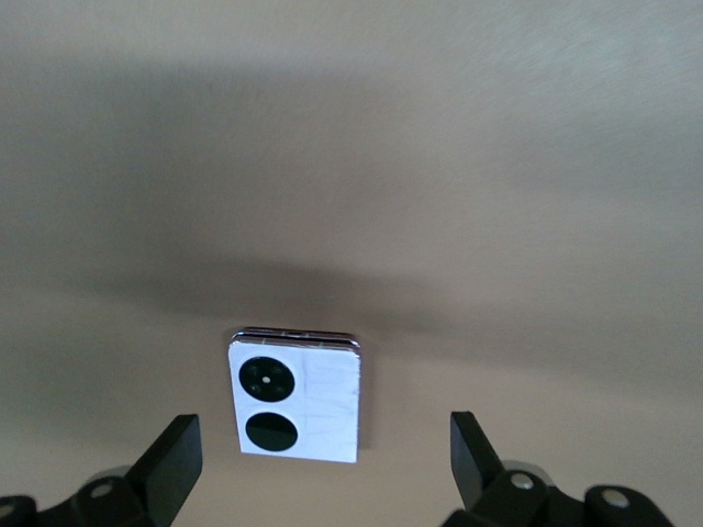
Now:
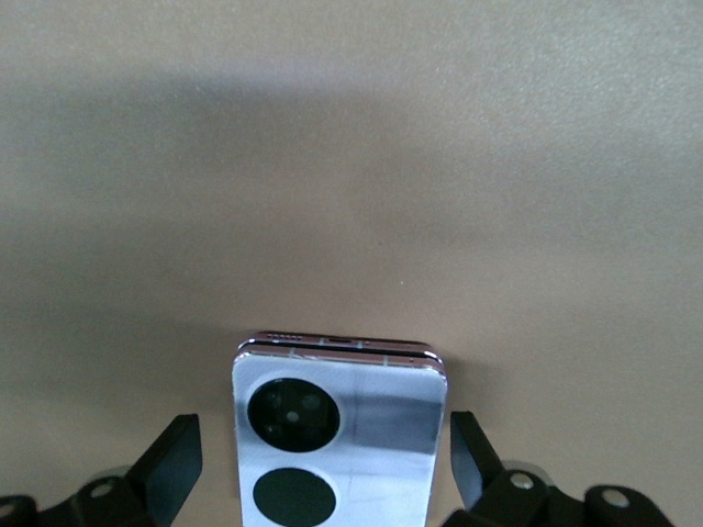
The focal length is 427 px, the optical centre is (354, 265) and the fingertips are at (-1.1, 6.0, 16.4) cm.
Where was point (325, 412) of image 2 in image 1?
[285, 377]
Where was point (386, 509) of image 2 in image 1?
[330, 439]
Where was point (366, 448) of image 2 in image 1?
[313, 399]
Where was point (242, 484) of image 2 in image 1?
[238, 423]
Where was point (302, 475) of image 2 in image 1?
[275, 417]
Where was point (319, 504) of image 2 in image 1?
[287, 435]
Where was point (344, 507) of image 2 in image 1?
[303, 437]
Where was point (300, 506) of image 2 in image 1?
[275, 437]
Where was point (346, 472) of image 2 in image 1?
[302, 415]
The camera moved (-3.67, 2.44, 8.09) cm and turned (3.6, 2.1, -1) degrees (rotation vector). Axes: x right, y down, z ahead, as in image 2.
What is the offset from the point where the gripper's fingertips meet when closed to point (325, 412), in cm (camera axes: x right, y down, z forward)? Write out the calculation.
Match in image 1: (285, 377)
Lens distortion: small
Corrected for the turn = (285, 377) rotated by (-3.6, -2.1, 1) degrees = (265, 406)
Parallax in x = 265 - 325 = -60 px
Pixels from centre = 265 - 354 = -89 px
Depth = (focal length * move right - pixels from centre * move ahead) / parallax = (427 * (-3.67) - (-89) * 8.09) / (-60) = (-1567.09 - (-720.01)) / (-60) = -847.08 / (-60) = 14.1 cm
Right of the camera = (x - centre x) * depth / focal length = (325 - 354) * 14.1 / 427 = -1.0 cm
Down from the camera = (y - centre y) * depth / focal length = (412 - 265) * 14.1 / 427 = 4.9 cm
Offset = (right, down, depth) - fingertips = (-1.0, 4.9, 14.1) - (-1.1, 6.0, 16.4) = (0.1, -1.1, -2.3) cm
Between the fingers? maybe
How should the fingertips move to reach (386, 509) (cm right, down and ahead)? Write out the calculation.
Match in image 1: (330, 439)
Lens distortion: small
Corrected for the turn = (330, 439) rotated by (-3.6, -2.1, 1) degrees = (310, 471)
Parallax in x = 310 - 386 = -76 px
Pixels from centre = 310 - 354 = -44 px
Depth = (focal length * move right - pixels from centre * move ahead) / parallax = (427 * (-3.67) - (-44) * 8.09) / (-76) = (-1567.09 - (-355.96)) / (-76) = -1211.13 / (-76) = 15.9 cm
Right of the camera = (x - centre x) * depth / focal length = (386 - 354) * 15.9 / 427 = 1.2 cm
Down from the camera = (y - centre y) * depth / focal length = (509 - 265) * 15.9 / 427 = 9.1 cm
Offset = (right, down, depth) - fingertips = (1.2, 9.1, 15.9) - (-1.1, 6.0, 16.4) = (2.3, 3.1, -0.5) cm
Between the fingers? no
